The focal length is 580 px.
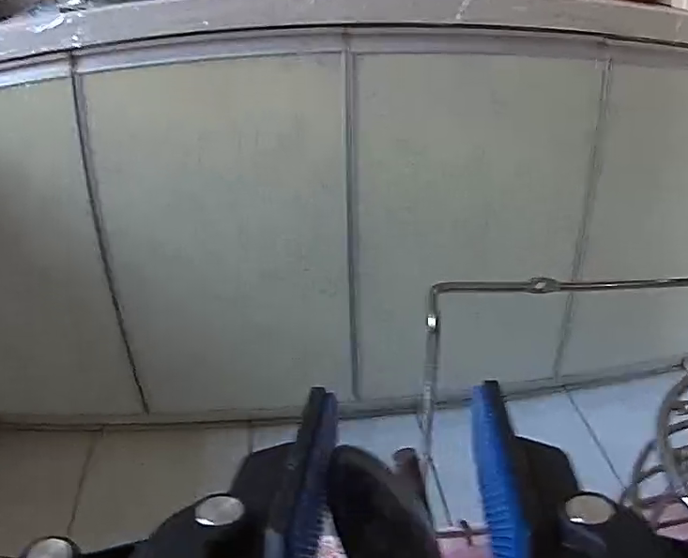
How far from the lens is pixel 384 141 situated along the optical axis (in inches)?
32.19

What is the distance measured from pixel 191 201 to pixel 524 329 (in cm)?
62.5

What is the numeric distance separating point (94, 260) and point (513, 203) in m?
0.68

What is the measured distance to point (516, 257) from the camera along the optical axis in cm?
94.0

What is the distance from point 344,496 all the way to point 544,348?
102.1cm

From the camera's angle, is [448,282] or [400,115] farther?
[448,282]

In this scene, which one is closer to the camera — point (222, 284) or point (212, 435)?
point (222, 284)

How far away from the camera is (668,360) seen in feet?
3.69

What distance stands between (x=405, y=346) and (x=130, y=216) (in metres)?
0.51

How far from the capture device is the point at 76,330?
0.93 metres

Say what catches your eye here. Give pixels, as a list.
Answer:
- black spoon (385, 535)

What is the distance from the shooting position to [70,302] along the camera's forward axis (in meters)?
0.90

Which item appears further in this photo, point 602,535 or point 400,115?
point 400,115

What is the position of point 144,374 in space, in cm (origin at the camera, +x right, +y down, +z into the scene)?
(-36.2, 17.3, 99.1)

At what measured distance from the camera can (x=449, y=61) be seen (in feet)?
2.51

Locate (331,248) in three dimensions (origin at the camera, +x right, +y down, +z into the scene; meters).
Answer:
(-0.019, -0.047, 0.899)

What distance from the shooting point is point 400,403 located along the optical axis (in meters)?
1.09

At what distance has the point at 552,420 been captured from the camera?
108.0cm
